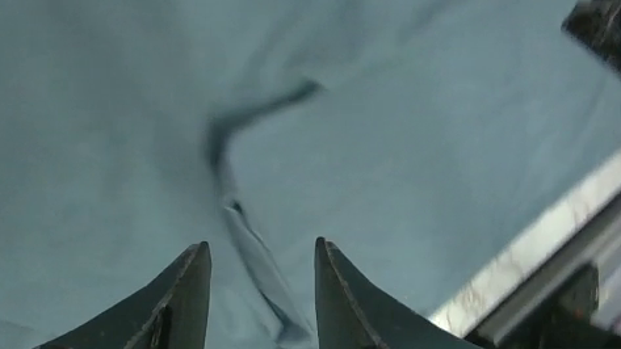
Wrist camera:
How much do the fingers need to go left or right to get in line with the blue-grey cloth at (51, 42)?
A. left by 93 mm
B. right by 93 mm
A
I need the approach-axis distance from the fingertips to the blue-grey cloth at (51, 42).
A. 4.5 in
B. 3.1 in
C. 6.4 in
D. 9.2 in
A
